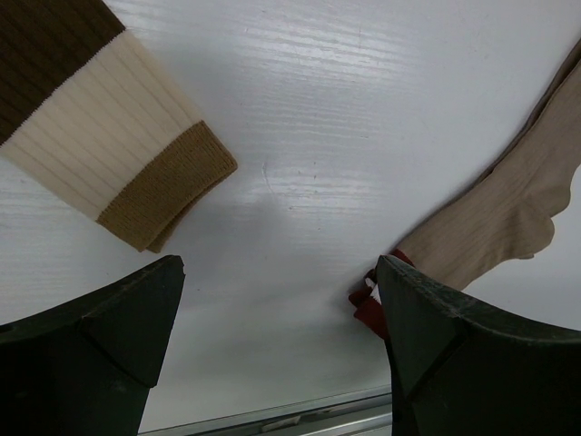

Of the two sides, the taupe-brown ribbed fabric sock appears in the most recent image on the left.
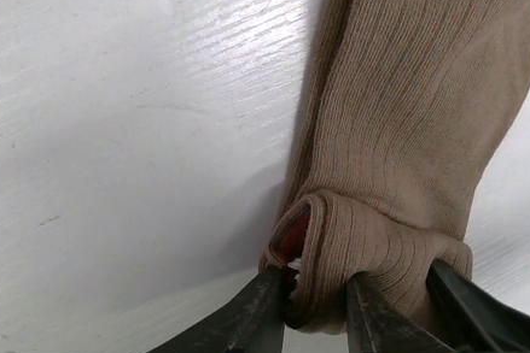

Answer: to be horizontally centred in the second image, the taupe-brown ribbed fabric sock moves left.
